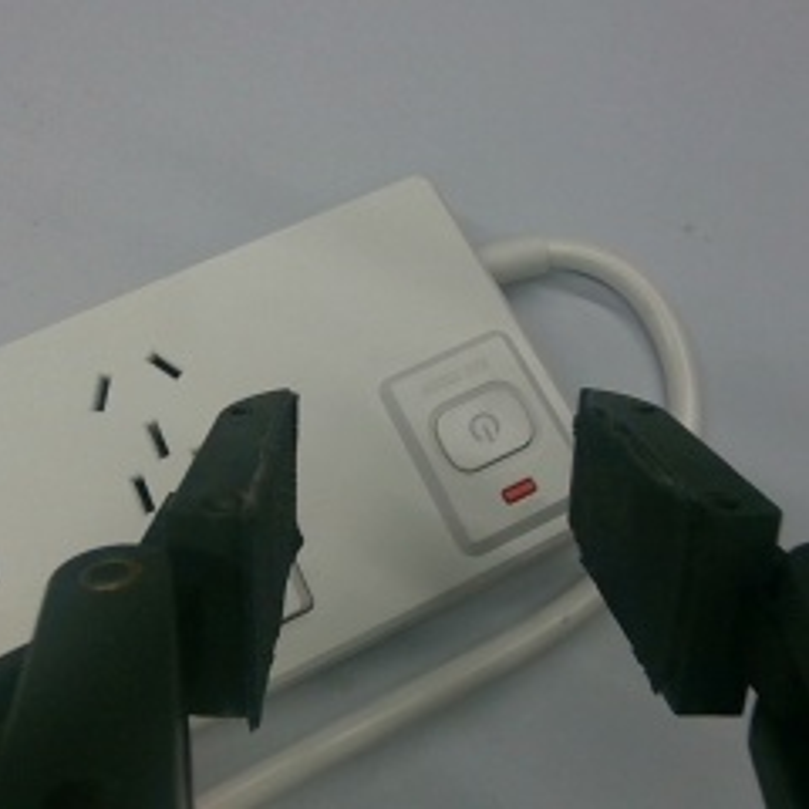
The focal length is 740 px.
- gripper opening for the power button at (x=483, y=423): 0.7in
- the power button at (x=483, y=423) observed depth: 5.6in
